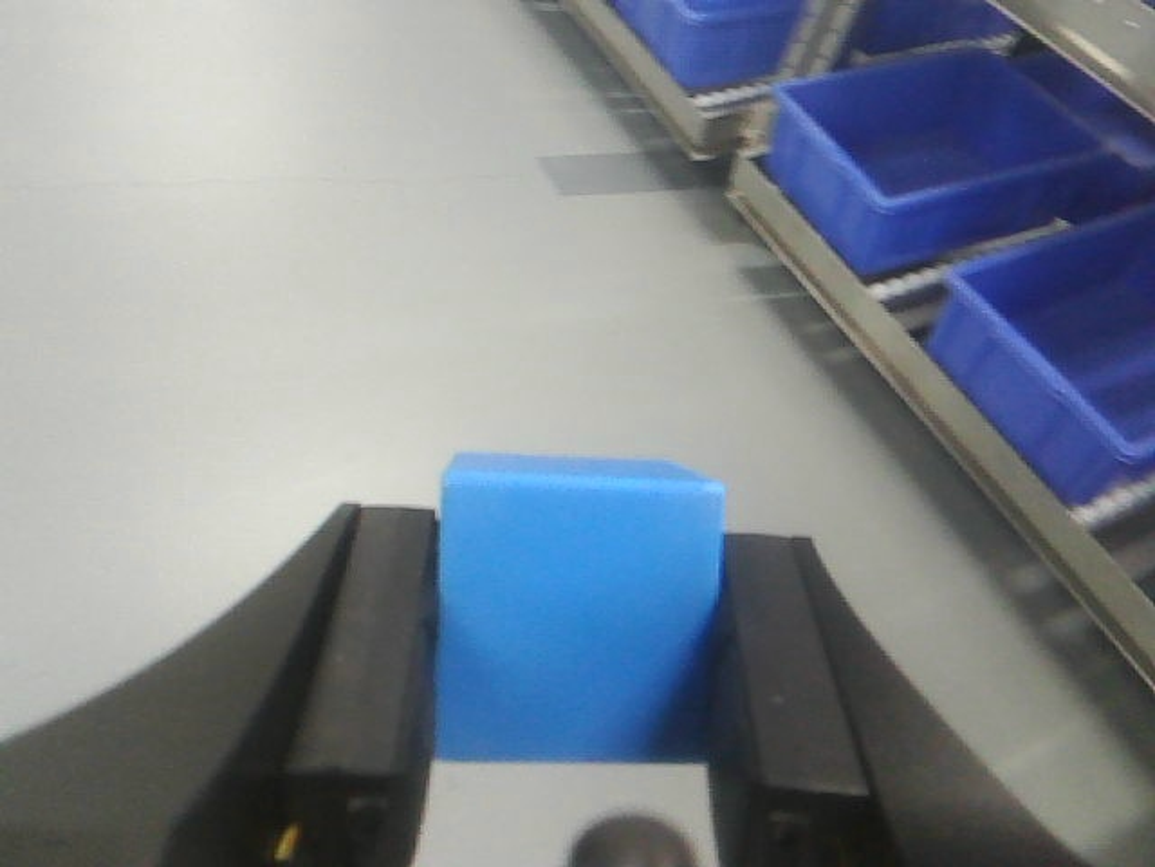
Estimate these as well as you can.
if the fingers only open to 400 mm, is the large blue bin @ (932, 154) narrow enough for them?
No
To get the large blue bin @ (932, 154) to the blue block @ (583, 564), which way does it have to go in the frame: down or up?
Down
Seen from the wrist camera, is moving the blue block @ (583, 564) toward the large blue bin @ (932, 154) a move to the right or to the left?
Right
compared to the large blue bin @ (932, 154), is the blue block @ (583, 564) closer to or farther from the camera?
Closer
